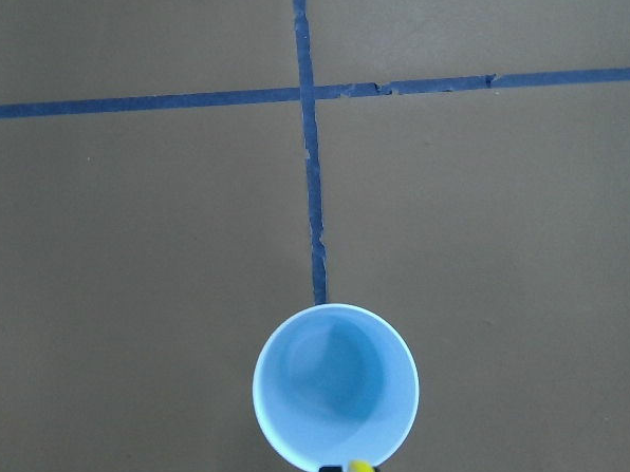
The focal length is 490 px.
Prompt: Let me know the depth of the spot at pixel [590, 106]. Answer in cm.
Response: 34.1

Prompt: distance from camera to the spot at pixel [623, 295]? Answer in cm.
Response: 32.0

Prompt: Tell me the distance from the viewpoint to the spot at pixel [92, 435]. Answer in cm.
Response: 29.9

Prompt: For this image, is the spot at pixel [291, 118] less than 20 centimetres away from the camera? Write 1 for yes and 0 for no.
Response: 0

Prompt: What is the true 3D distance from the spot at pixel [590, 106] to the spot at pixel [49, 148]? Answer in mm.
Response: 373

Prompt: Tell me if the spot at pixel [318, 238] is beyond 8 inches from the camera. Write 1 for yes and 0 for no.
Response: 1

